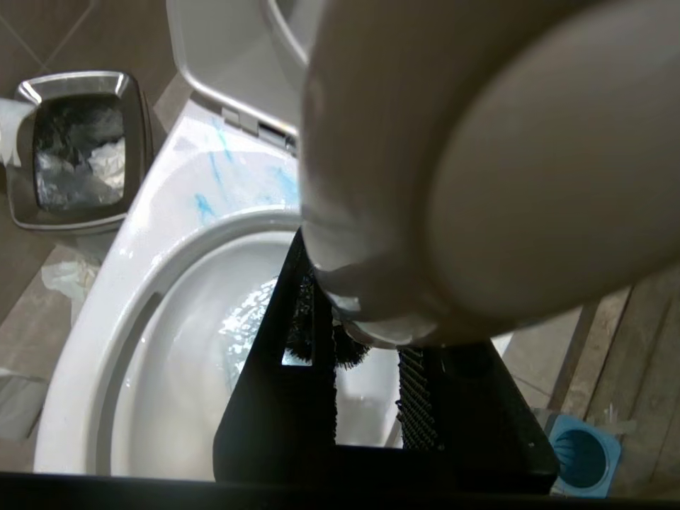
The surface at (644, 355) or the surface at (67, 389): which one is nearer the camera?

the surface at (67, 389)

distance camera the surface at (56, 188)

59.9 centimetres

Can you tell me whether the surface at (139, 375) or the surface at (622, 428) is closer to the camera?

the surface at (139, 375)

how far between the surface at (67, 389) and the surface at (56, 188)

32.4 centimetres

